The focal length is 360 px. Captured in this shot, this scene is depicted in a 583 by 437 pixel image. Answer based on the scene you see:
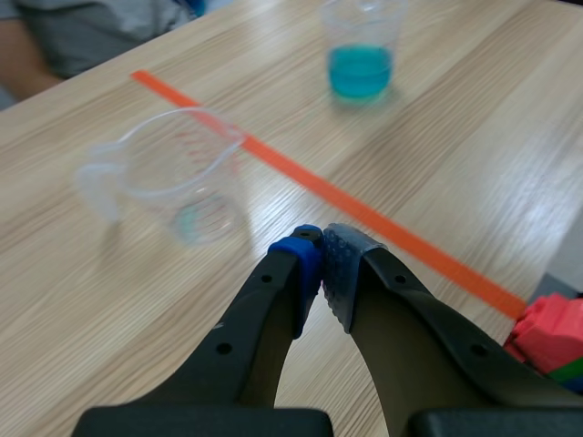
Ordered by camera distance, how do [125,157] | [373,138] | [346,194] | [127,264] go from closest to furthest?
[125,157] < [127,264] < [346,194] < [373,138]

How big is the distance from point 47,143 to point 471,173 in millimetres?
469

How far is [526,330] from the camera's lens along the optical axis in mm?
243

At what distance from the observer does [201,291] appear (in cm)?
29.0

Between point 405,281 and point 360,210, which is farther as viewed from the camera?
point 360,210

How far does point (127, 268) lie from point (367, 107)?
31.0cm

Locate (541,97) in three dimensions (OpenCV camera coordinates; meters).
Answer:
(0.289, -0.150, 0.413)

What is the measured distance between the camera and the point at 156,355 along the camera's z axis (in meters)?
0.26

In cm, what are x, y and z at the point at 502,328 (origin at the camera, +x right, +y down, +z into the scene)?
(15.2, 7.5, 25.9)

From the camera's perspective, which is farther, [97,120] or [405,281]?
[97,120]

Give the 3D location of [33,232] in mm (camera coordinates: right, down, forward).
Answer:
(-248, 6, 335)

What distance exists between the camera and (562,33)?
49.4 cm

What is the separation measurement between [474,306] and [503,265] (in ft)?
0.16

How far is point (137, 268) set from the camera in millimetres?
306

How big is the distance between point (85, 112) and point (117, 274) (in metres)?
0.26

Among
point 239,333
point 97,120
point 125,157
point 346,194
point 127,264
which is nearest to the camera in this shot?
point 239,333

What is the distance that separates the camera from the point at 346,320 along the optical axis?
10.1 cm

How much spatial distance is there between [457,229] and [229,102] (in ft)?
0.99

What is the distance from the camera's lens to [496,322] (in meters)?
0.26

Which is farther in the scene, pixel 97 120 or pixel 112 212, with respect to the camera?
pixel 97 120

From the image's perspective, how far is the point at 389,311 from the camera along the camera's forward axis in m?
0.08

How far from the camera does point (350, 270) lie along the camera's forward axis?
3.75 inches

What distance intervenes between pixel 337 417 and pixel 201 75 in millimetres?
443
